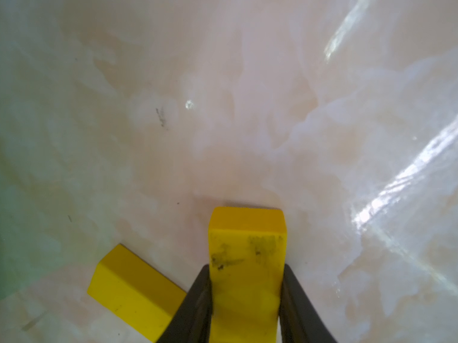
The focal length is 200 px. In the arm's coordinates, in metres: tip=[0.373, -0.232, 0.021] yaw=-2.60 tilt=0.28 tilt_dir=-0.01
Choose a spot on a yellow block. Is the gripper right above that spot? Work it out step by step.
Yellow block: pixel (248, 233)
Spot straight below the gripper: (247, 273)
Gap right in the image: about 0.002 m
Gap up in the image: about 0.029 m
Image right, in the arm's axes = (cos(yaw), sin(yaw)) = (cos(-2.60), sin(-2.60)) = (-0.857, -0.516)
Image up, in the arm's axes = (-sin(yaw), cos(yaw)) = (0.516, -0.857)
Move = gap right * image right + gap up * image up = 0.002 * (-0.857, -0.516) + 0.029 * (0.516, -0.857) = (0.013, -0.026) m
New position = tip + move = (0.373, -0.232) + (0.013, -0.026) = (0.386, -0.258) m
Distance to move = sqrt(0.013^2 + (-0.026)^2) = 0.029 m
Lined up (within 0.02 m)? 0.029 >= 0.02, so no
